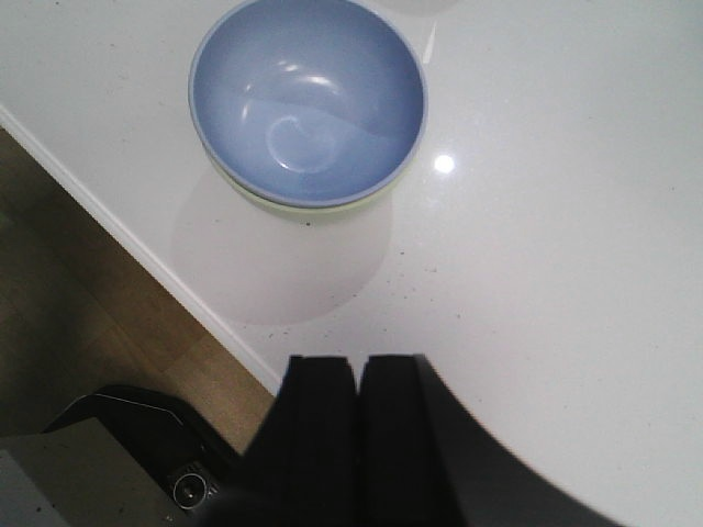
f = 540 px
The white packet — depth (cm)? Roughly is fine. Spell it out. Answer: White packet not visible
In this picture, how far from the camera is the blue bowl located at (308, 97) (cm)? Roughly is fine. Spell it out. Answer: Thirty-seven centimetres
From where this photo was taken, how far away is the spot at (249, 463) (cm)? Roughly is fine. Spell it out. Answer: Eight centimetres
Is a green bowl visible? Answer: Yes
